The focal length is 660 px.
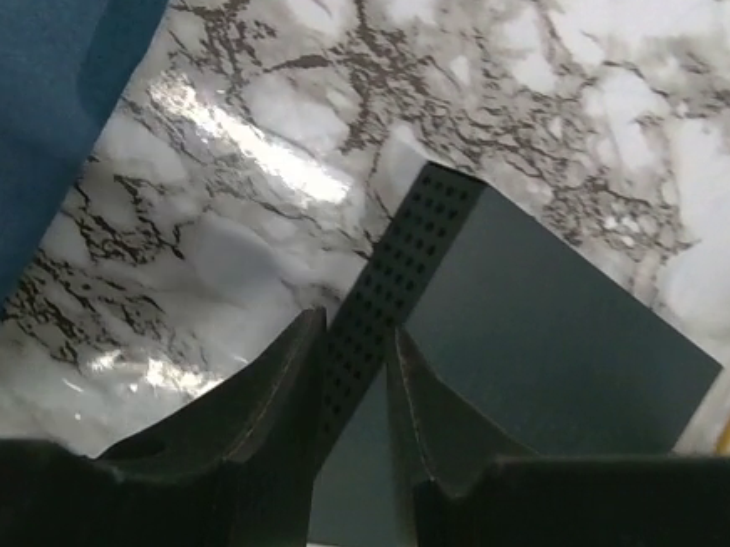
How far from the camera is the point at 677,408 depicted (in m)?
0.241

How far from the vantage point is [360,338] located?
16.5cm

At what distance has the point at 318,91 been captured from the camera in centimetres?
15.0

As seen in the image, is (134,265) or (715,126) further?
(715,126)

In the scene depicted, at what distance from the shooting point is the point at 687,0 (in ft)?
0.665

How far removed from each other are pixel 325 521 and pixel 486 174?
0.102 m

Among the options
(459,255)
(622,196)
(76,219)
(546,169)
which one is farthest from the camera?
(622,196)

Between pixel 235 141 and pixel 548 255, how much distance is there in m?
0.086

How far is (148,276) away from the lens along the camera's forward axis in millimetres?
145

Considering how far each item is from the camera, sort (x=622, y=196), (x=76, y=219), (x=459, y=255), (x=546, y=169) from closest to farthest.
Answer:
(x=76, y=219) < (x=459, y=255) < (x=546, y=169) < (x=622, y=196)

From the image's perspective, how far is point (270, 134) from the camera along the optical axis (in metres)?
0.148

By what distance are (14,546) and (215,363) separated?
0.427 ft

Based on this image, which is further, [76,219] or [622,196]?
[622,196]

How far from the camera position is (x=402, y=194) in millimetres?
172

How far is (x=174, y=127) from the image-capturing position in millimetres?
136

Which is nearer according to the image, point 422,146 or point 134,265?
point 134,265

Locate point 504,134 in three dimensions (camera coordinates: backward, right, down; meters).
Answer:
(-0.183, 0.039, -0.039)

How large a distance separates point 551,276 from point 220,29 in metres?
0.105

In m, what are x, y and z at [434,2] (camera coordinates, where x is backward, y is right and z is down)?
(-0.157, 0.017, -0.066)

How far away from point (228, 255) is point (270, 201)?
0.016 m

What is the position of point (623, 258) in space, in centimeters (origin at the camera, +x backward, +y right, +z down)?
(-23.3, 9.3, -0.5)

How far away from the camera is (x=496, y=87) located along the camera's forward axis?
0.176m

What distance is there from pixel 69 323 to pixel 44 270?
0.013 meters
